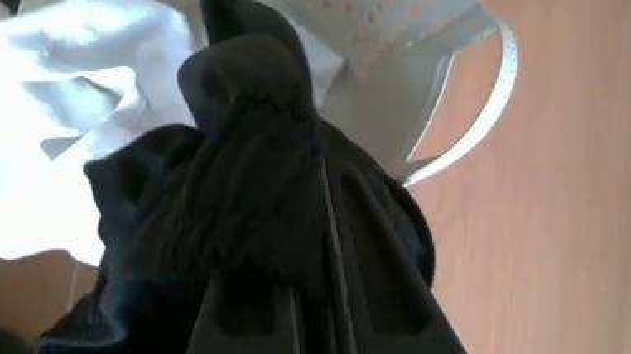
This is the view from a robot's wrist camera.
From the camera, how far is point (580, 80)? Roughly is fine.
0.83 meters

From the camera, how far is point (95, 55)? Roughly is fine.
0.47 meters

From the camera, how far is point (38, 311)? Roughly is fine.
0.73 meters

